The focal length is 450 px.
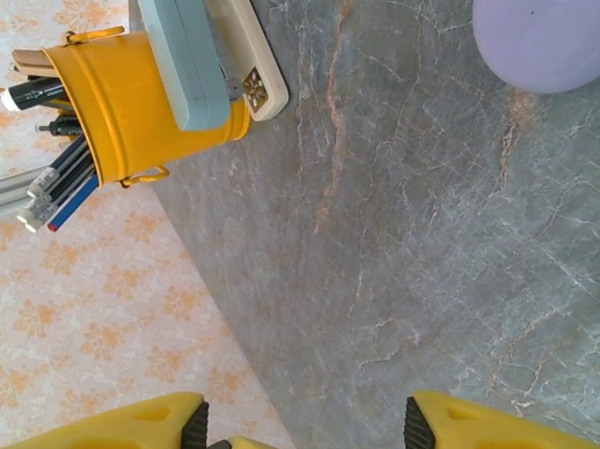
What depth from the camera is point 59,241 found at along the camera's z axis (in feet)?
2.270

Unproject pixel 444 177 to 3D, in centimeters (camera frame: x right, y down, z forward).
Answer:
(6.7, -2.2, 20.8)

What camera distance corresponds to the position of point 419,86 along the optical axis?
0.200m

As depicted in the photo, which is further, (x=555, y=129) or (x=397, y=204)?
(x=397, y=204)

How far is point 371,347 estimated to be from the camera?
0.325m

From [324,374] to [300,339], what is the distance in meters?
0.040

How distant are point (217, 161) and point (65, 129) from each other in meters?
0.136

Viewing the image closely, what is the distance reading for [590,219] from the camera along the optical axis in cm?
15.9

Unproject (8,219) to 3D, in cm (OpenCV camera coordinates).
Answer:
(-43.7, -0.8, 68.2)

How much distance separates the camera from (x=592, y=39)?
0.122 m

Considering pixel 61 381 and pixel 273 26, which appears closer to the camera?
pixel 273 26

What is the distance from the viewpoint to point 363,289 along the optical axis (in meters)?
0.304

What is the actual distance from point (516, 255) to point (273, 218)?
0.718 feet

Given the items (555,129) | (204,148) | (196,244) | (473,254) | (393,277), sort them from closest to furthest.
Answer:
1. (555,129)
2. (473,254)
3. (393,277)
4. (204,148)
5. (196,244)

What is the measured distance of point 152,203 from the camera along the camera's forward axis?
29.96 inches

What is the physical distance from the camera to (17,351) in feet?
2.022

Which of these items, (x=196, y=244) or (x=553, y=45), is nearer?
(x=553, y=45)

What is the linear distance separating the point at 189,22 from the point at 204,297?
523 millimetres

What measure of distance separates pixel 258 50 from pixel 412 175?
12.8cm

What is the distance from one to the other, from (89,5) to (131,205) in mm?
331

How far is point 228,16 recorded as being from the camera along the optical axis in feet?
0.918

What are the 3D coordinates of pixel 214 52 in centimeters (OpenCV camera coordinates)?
(-5.0, -10.0, 26.8)

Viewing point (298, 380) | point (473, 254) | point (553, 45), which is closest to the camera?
point (553, 45)
